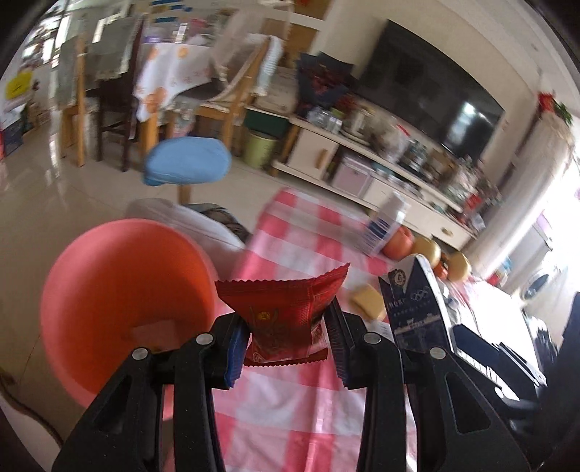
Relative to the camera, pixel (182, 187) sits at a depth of 586 mm.
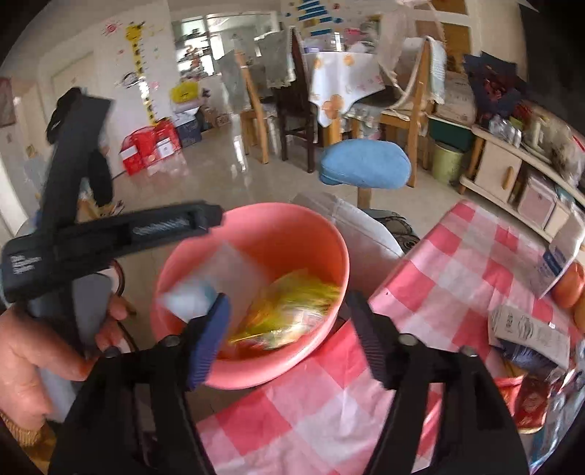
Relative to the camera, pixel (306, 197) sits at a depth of 381 mm.
